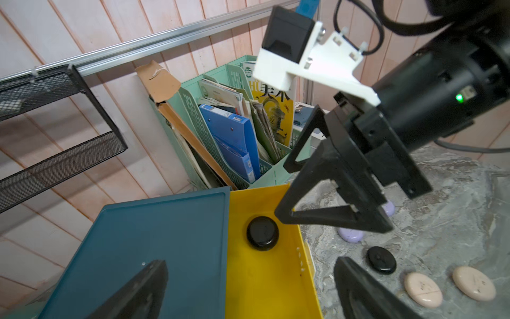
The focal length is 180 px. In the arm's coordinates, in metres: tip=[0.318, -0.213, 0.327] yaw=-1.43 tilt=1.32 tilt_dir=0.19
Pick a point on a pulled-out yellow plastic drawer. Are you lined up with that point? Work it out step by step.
Pulled-out yellow plastic drawer: at (270, 278)
Where the gripper would land if lowered vertically: (269, 309)
Offset right in the picture ≈ -0.003 m
Offset up in the picture ≈ 0.042 m
Picture right, in the arm's axes = (cos(yaw), sin(yaw)) = (cos(-1.43), sin(-1.43)) = (0.140, -0.990)
Picture up, in the arm's axes = (-sin(yaw), cos(yaw)) = (0.990, 0.140)
Move = offset right × picture right + offset up × picture up = -0.003 × (0.140, -0.990) + 0.042 × (0.990, 0.140) = (0.041, 0.009) m
Target = tip + move = (0.318, -0.213) + (0.041, 0.009) = (0.359, -0.204) m
Length of the move = √(0.041² + 0.009²) = 0.042 m
Lined up (within 0.02 m)? 0.042 ≥ 0.02, so no
